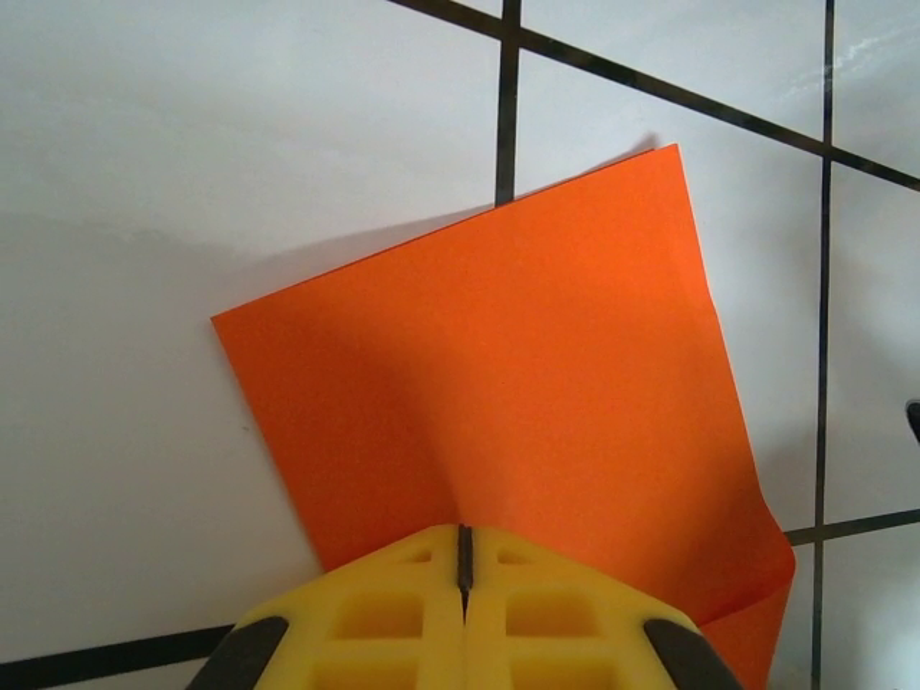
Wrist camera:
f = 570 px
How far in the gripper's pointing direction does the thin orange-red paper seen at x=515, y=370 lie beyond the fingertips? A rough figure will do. 2cm
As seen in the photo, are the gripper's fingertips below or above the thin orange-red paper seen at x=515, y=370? below
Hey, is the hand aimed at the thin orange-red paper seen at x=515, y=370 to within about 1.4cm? no
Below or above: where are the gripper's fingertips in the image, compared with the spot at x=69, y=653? above
